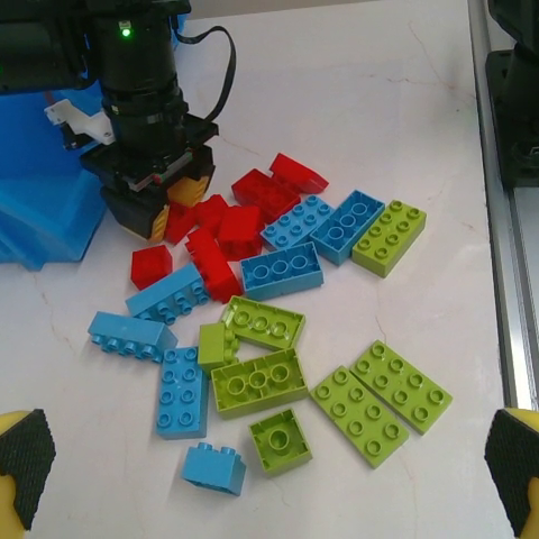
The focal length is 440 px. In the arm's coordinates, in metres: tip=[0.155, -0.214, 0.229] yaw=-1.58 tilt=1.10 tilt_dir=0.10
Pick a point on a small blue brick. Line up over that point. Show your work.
Small blue brick: at (170, 298)
Where the gripper would land: (342, 536)
Offset right in the image ≈ -0.117 m
Offset up in the image ≈ 0.166 m
Image right, in the arm's axes = (cos(yaw), sin(yaw)) = (cos(-1.58), sin(-1.58)) = (-0.009, -1.000)
Image up, in the arm's axes = (-sin(yaw), cos(yaw)) = (1.000, -0.009)
Move = offset right × image right + offset up × image up = -0.117 × (-0.009, -1.000) + 0.166 × (1.000, -0.009) = (0.167, 0.116) m
Goal = tip + move = (0.155, -0.214) + (0.167, 0.116) = (0.322, -0.098) m
Length of the move = √(0.167² + 0.116²) = 0.203 m
Lined up before the move (within 0.02 m)? 0.203 ≥ 0.02, so no
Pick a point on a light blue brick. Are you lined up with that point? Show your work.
Light blue brick: at (127, 336)
Where the gripper would land: (342, 536)
Offset right in the image ≈ -0.147 m
Offset up in the image ≈ 0.134 m
Image right, in the arm's axes = (cos(yaw), sin(yaw)) = (cos(-1.58), sin(-1.58)) = (-0.009, -1.000)
Image up, in the arm's axes = (-sin(yaw), cos(yaw)) = (1.000, -0.009)
Move = offset right × image right + offset up × image up = -0.147 × (-0.009, -1.000) + 0.134 × (1.000, -0.009) = (0.135, 0.146) m
Goal = tip + move = (0.155, -0.214) + (0.135, 0.146) = (0.290, -0.068) m
Length of the move = √(0.135² + 0.146²) = 0.199 m
Lined up (within 0.02 m)? 0.199 ≥ 0.02, so no
